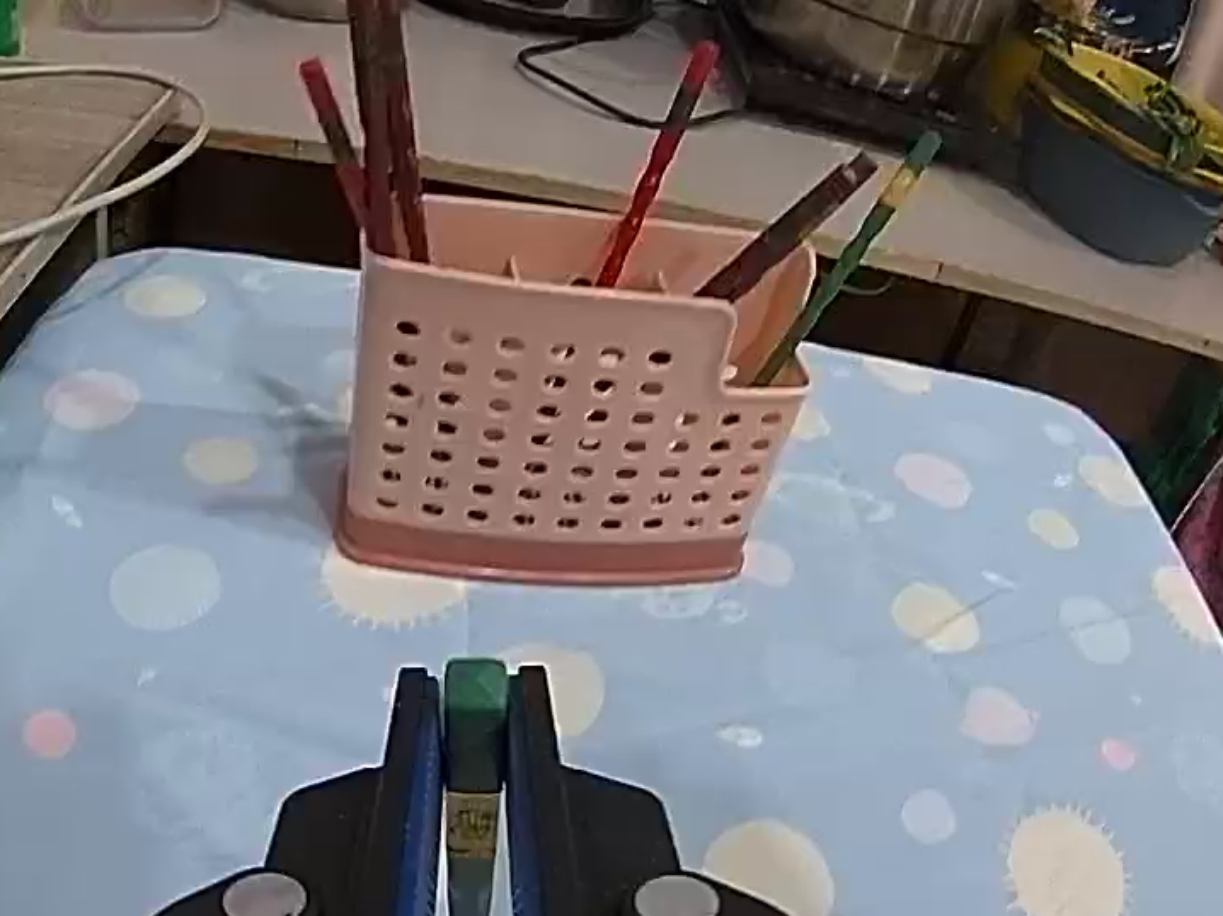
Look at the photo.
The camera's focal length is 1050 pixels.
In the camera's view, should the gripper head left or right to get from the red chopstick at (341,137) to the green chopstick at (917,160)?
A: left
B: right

B

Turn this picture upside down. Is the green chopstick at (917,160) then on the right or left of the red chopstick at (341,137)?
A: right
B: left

B

